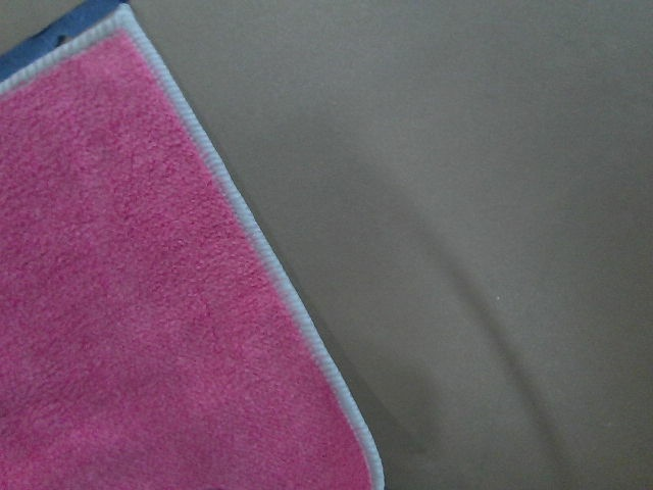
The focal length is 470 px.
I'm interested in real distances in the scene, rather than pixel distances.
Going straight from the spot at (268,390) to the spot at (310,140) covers four inches.
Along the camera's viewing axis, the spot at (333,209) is seven inches out.
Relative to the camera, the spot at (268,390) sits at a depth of seven inches.
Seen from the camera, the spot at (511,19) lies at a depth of seven inches.
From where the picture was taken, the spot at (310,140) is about seven inches away.
